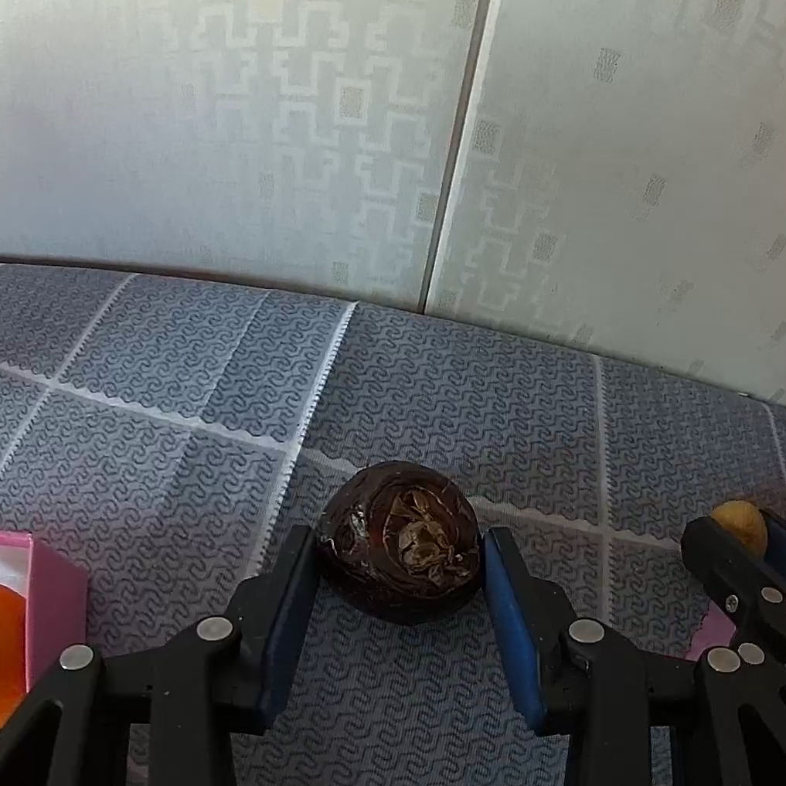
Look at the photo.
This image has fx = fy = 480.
how wide would u say the dark brown wrinkled fruit near x=402, y=550 is Answer: 3.9 cm
How far is the dark brown wrinkled fruit near x=402, y=550 from the yellow fruit near x=740, y=522? Answer: 11.4 cm
How do the pink box near x=54, y=585 and the yellow fruit near x=740, y=522 compare, which is closer to the camera? Answer: the pink box
